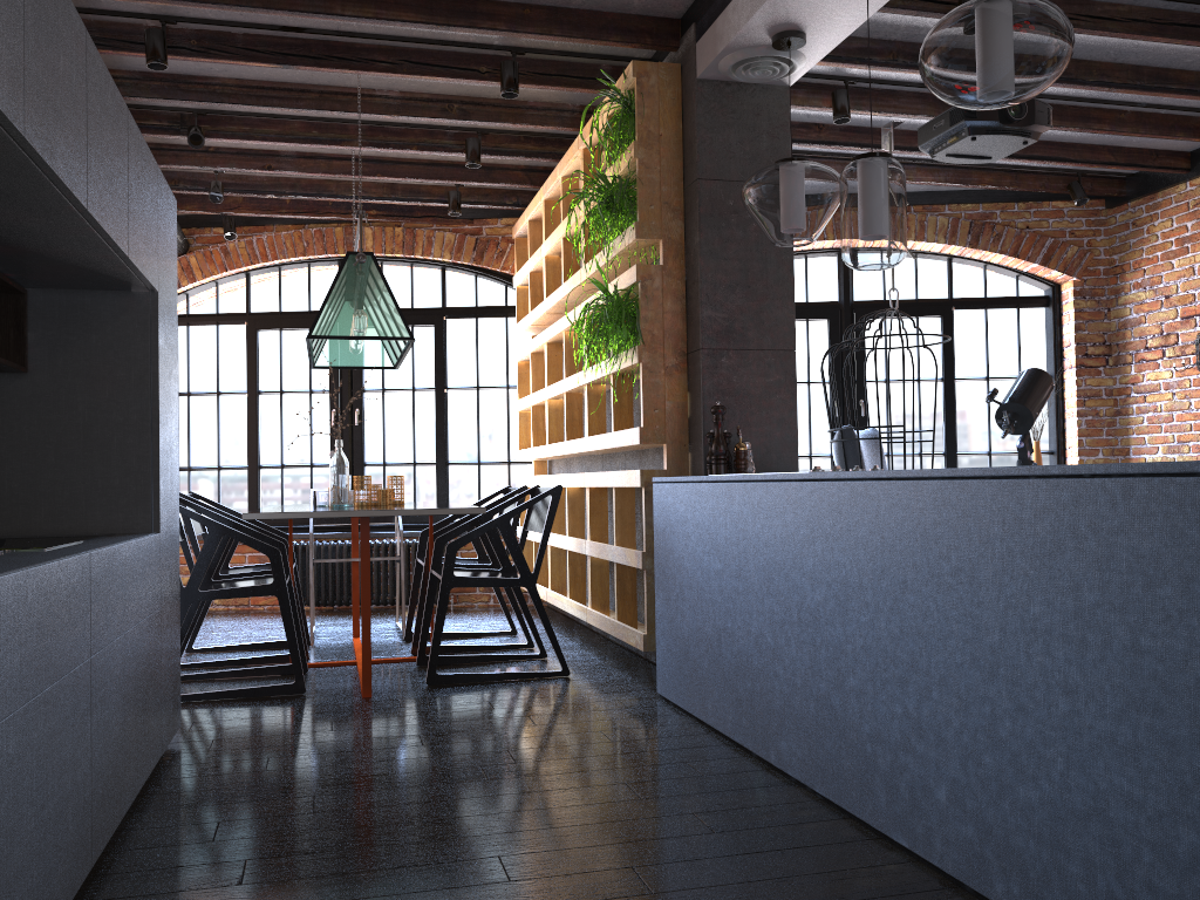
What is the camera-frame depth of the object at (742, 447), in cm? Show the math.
Opposite edges: (738, 426), (738, 473)
Real span across the line of sight: about 17.9 cm
Apparent span = 473 - 426 = 47 px
Focal length: about 1040 px
Depth = focal length * real span / apparent span = 1040 * 17.9 / 47 = 396.1 cm
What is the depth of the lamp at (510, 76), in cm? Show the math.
Opposite edges: (511, 53), (510, 99)
Real span across the line of sight: about 20.2 cm
Apparent span = sqrt((511 - 510)^2 + (99 - 53)^2) = 46 px
Depth = focal length * real span / apparent span = 1040 * 20.2 / 46 = 456.7 cm
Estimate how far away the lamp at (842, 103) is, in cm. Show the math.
Opposite edges: (840, 85), (842, 125)
Real span across the line of sight: about 19.0 cm
Apparent span = sqrt((842 - 840)^2 + (125 - 85)^2) = 40 px
Depth = focal length * real span / apparent span = 1040 * 19.0 / 40 = 494.0 cm
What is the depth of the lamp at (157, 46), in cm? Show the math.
Opposite edges: (155, 24), (156, 71)
Real span across the line of sight: about 18.7 cm
Apparent span = sqrt((156 - 155)^2 + (71 - 24)^2) = 47 px
Depth = focal length * real span / apparent span = 1040 * 18.7 / 47 = 413.8 cm
